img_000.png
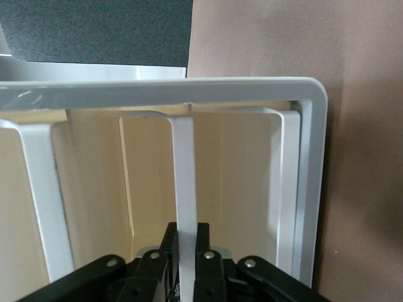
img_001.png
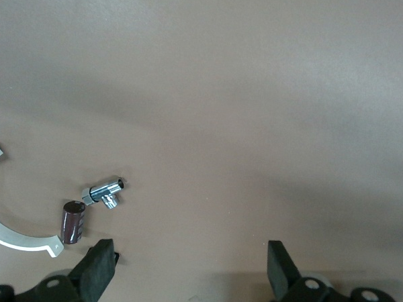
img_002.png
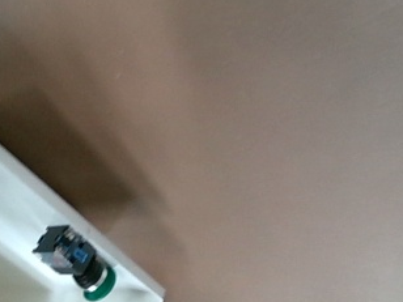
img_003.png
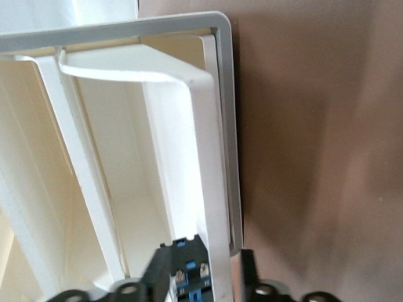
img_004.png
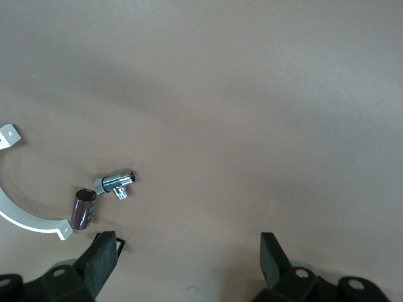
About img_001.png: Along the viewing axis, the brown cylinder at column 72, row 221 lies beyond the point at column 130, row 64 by 5.9 cm.
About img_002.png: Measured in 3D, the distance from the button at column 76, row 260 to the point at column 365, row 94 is 27.9 cm.
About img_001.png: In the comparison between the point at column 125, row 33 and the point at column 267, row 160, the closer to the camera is the point at column 125, row 33.
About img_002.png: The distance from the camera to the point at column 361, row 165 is 39.6 cm.
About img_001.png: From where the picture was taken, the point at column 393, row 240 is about 41.2 cm away.
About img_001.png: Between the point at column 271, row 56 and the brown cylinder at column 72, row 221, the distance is 35.5 cm.
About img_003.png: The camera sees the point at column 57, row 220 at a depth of 39.7 cm.
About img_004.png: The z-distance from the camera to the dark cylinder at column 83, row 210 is 36.9 cm.
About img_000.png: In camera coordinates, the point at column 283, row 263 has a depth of 16.5 cm.
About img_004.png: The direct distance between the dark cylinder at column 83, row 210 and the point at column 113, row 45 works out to 24.1 cm.
